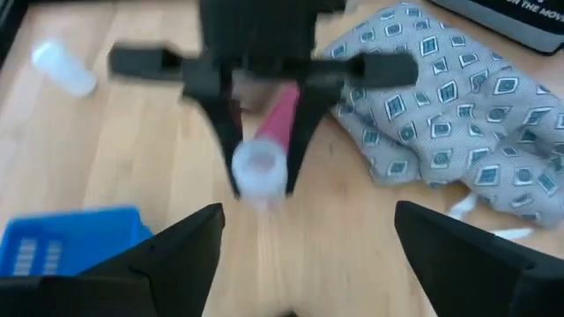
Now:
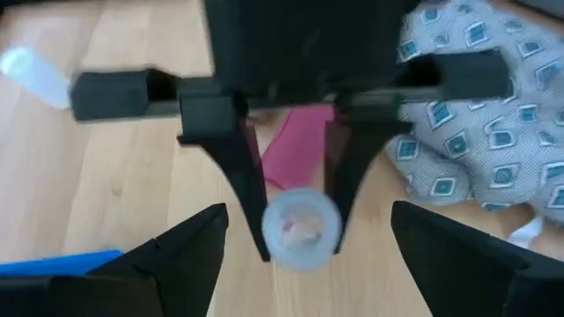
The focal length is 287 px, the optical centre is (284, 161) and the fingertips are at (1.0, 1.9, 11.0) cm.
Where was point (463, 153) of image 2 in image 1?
[412, 140]
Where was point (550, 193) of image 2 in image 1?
[475, 172]
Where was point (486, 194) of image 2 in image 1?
[428, 173]
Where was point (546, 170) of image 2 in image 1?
[472, 154]
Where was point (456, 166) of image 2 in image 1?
[408, 152]
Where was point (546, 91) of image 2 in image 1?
[479, 93]
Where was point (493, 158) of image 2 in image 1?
[434, 144]
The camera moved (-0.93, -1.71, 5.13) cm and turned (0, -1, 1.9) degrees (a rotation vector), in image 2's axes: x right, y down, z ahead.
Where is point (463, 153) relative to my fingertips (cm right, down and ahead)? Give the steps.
Same point in image 1: (412, 140)
Lens distortion: small
Corrected for the turn = (412, 140) rotated by (0, 1, -1.9) degrees = (417, 135)
Disparity in x = 417 − 463 = -46 px
Pixels from centre = 417 − 284 = 133 px
Depth = (focal length × move right − pixels from centre × move ahead) ÷ disparity = (287 × (-0.93) − 133 × 5.13) ÷ (-46) = (-266.91 − 682.29) ÷ (-46) = -949.2 ÷ (-46) = 20.6 cm
Right of the camera ≈ 13.1 cm
Down from the camera ≈ -0.6 cm
Offset = (right, down, depth) − fingertips = (13.1, -0.6, 20.6) − (1.0, 1.9, 11.0) = (12.1, -2.5, 9.6) cm
Between the fingers? no
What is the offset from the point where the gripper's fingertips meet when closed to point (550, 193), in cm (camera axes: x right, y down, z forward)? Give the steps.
Same point in image 1: (475, 172)
Lens distortion: small
Corrected for the turn = (475, 172) rotated by (0, 1, -1.9) degrees = (483, 166)
Disparity in x = 483 − 550 = -67 px
Pixels from centre = 483 − 284 = 199 px
Depth = (focal length × move right − pixels from centre × move ahead) ÷ disparity = (287 × (-0.93) − 199 × 5.13) ÷ (-67) = (-266.91 − 1020.87) ÷ (-67) = -1287.78 ÷ (-67) = 19.2 cm
Right of the camera ≈ 18.1 cm
Down from the camera ≈ 2.2 cm
Offset = (right, down, depth) − fingertips = (18.1, 2.2, 19.2) − (1.0, 1.9, 11.0) = (17.1, 0.3, 8.2) cm
Between the fingers? no
